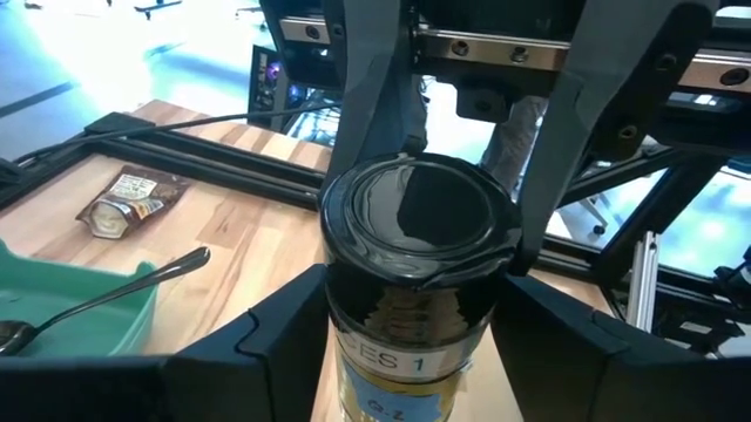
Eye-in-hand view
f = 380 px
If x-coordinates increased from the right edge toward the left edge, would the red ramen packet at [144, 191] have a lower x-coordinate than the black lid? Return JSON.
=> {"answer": "no"}
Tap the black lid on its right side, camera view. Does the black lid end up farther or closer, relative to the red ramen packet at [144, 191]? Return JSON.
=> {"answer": "closer"}
